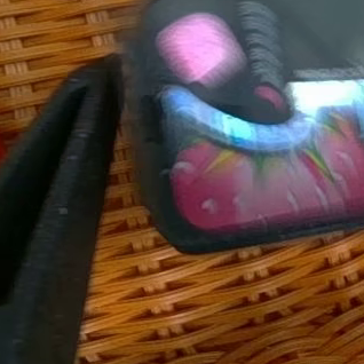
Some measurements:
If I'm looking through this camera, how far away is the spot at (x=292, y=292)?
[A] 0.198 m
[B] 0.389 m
[A]
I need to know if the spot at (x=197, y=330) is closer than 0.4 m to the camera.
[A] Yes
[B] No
[A]
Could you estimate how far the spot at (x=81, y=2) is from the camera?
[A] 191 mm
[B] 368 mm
[A]
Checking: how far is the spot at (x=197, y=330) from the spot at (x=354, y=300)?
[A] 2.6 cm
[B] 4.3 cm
[B]
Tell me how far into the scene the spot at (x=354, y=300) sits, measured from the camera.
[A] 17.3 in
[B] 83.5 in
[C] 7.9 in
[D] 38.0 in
[C]
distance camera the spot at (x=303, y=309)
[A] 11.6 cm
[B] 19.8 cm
[B]
